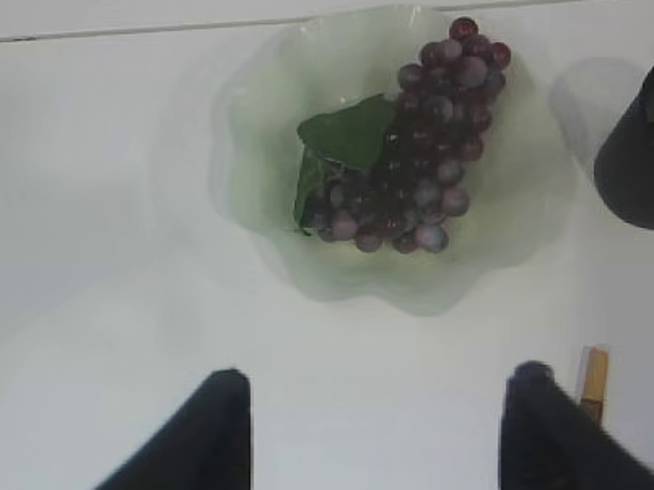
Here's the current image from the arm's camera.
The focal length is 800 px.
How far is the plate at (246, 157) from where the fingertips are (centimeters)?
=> 41.4 cm
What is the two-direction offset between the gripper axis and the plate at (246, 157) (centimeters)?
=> left 8.0 cm and down 8.0 cm
